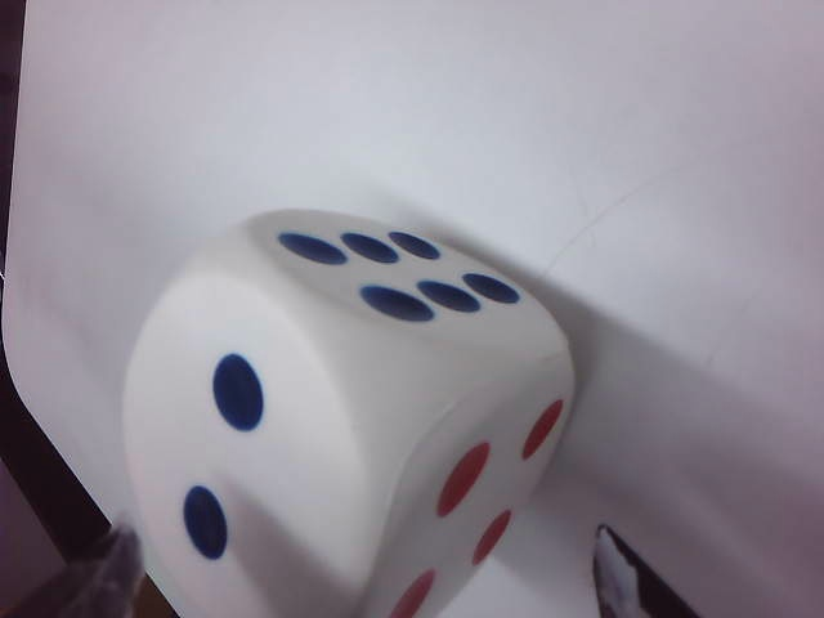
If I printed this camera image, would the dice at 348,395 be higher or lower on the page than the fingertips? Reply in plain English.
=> In the camera image, the dice at 348,395 appears higher than the fingertips.
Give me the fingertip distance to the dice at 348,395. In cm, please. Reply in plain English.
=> 2.3 centimeters.
